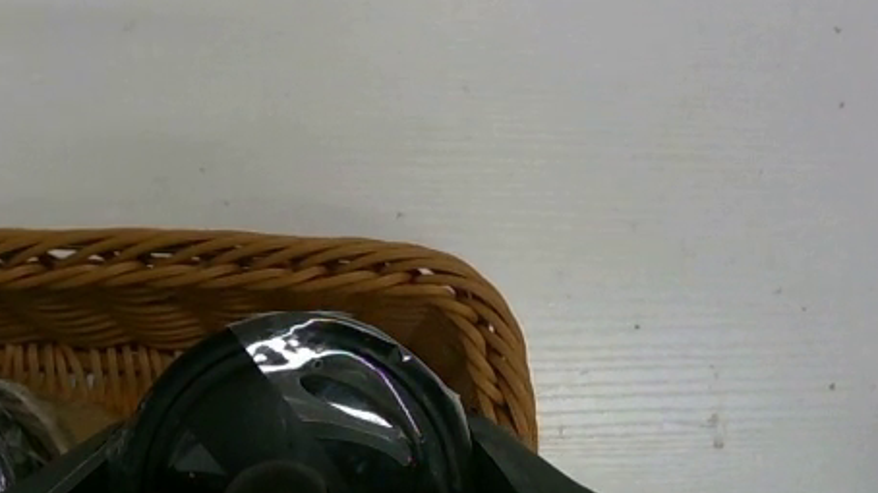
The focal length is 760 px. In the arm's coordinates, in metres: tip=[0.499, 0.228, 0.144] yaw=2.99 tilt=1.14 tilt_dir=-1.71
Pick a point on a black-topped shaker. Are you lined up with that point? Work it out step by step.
Black-topped shaker: pixel (294, 488)
Going straight down, the gripper lands at: (300, 437)
Offset right in the image ≈ 0.001 m
Offset up in the image ≈ -0.012 m
Image right, in the arm's axes = (cos(yaw), sin(yaw)) = (cos(2.99), sin(2.99)) = (-0.989, 0.151)
Image up, in the arm's axes = (-sin(yaw), cos(yaw)) = (-0.151, -0.989)
Move = offset right × image right + offset up × image up = 0.001 × (-0.989, 0.151) + (-0.012) × (-0.151, -0.989) = (0.001, 0.012) m
Goal = tip + move = (0.499, 0.228) + (0.001, 0.012) = (0.500, 0.240) m
Length of the move = √(0.001² + 0.012²) = 0.012 m
Lined up (within 0.02 m)? 0.012 < 0.02, so yes
